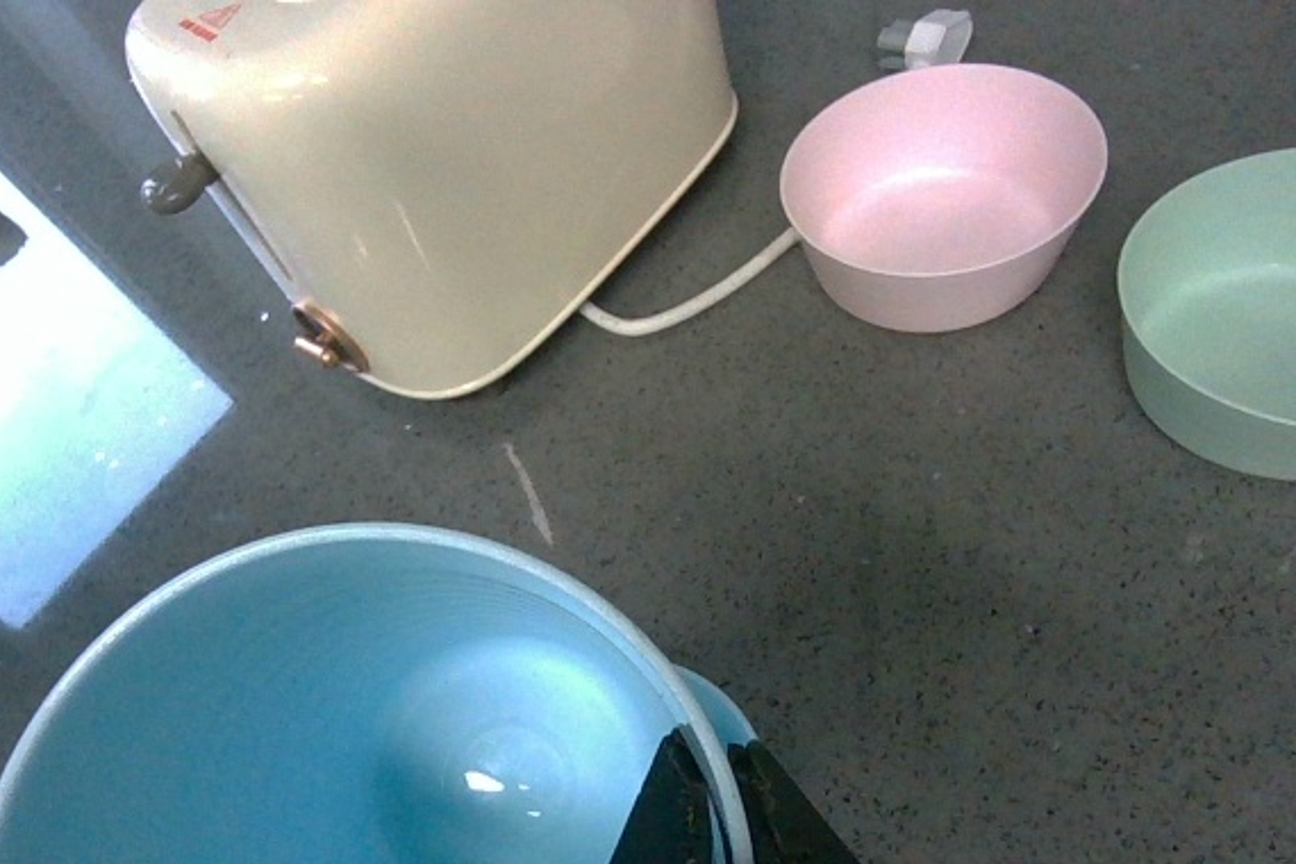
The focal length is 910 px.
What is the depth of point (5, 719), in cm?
39.6
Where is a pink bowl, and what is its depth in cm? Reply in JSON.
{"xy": [944, 192], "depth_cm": 38.0}
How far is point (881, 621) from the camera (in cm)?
30.8
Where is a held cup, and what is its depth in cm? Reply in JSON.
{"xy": [312, 842], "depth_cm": 14.3}
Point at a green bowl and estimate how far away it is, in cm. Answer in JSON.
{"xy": [1242, 308], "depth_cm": 32.0}
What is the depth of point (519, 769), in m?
0.160
